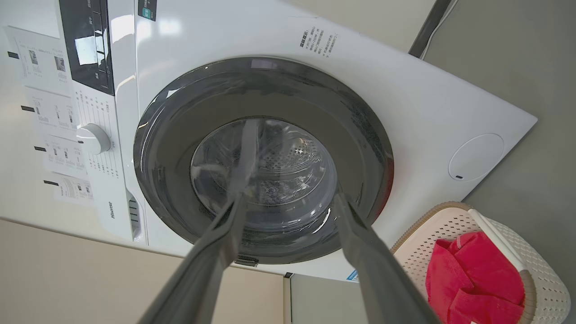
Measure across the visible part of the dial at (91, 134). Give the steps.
Real size ≈ 5.3 cm
Opposite edges: (87, 124), (100, 153)
Size in the image = √((100 - 87)² + (153 - 124)²) = 32 px
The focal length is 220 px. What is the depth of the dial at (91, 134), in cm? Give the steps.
Depth = focal length · real size / size in the image = 220 · 5.3 / 32 = 36.4 cm
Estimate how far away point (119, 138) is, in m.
0.384
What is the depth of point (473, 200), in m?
0.456
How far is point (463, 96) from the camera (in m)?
0.342
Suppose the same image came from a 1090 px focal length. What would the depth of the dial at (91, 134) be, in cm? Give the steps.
Depth = focal length · real size / size in the image = 1090 · 5.3 / 32 = 180.5 cm
